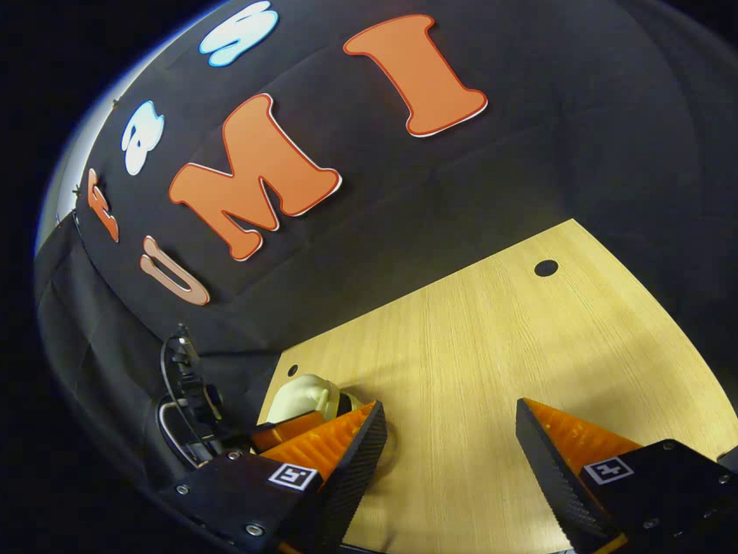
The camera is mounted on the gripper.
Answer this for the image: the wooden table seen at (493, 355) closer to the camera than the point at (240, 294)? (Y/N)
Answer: Y
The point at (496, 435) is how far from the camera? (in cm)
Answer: The z-distance from the camera to the point at (496, 435) is 35 centimetres.
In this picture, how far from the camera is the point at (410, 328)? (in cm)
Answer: The photo places the point at (410, 328) at a depth of 69 centimetres.
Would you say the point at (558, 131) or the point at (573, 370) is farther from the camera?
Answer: Comparing how far the point at (558, 131) and the point at (573, 370) are from the camera, the farther is the point at (558, 131).
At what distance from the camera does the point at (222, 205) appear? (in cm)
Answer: The photo places the point at (222, 205) at a depth of 58 centimetres.
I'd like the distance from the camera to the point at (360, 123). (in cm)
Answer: The distance from the camera to the point at (360, 123) is 46 centimetres.
